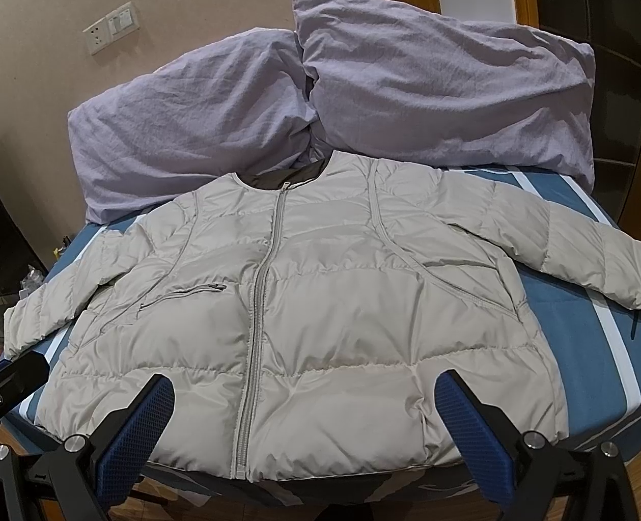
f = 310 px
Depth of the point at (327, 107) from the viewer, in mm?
Roughly 538 mm from the viewpoint.
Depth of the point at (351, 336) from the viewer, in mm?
Roughly 269 mm from the viewpoint.
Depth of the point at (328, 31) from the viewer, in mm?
Roughly 475 mm from the viewpoint.
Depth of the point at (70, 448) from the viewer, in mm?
Roughly 54 mm from the viewpoint.
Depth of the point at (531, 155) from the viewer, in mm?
Roughly 493 mm from the viewpoint.
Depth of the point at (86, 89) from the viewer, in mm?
Roughly 597 mm from the viewpoint.
